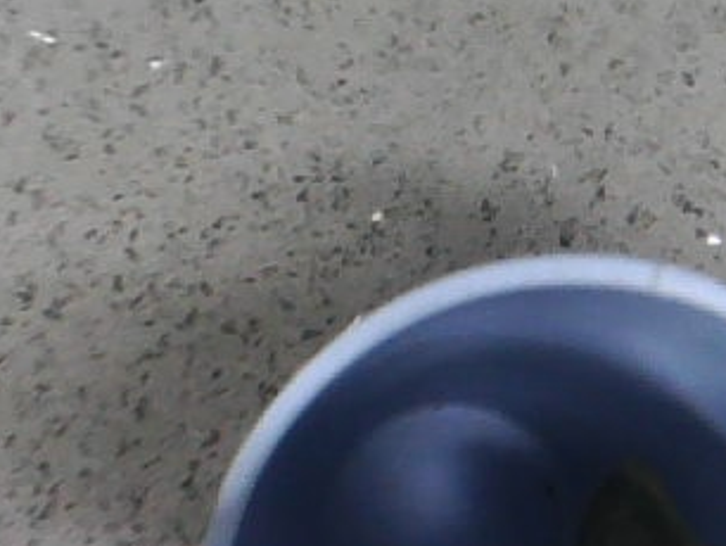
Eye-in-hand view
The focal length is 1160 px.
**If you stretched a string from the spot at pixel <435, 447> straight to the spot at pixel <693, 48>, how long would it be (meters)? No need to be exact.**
0.09 meters

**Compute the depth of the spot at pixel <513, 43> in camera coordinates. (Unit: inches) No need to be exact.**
9 inches

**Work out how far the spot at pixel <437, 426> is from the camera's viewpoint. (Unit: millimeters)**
225 millimeters

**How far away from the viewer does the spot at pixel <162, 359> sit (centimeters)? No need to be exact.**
23 centimeters

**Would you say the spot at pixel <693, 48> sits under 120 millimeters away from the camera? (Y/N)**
N

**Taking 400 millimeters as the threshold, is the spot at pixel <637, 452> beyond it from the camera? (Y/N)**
N

